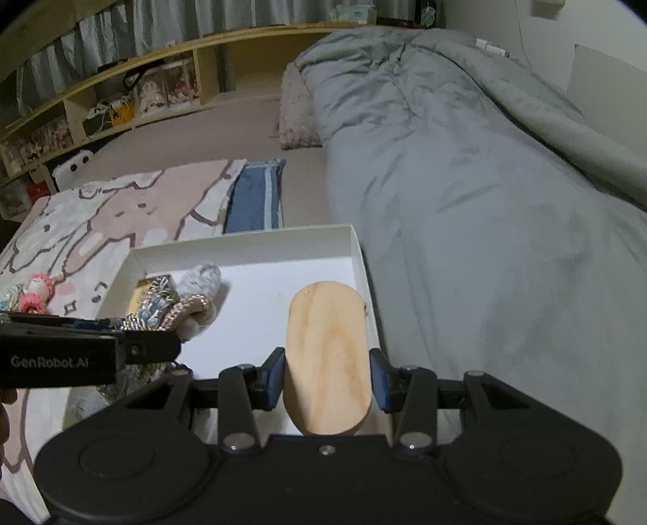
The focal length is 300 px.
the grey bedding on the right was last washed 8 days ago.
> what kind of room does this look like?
a bedroom
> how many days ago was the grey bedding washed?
8 days ago
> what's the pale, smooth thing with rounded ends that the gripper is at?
it's an oval piece of light wood, like a small board.
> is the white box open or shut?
open, with no lid on
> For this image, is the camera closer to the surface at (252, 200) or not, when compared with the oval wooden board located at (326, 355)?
No.
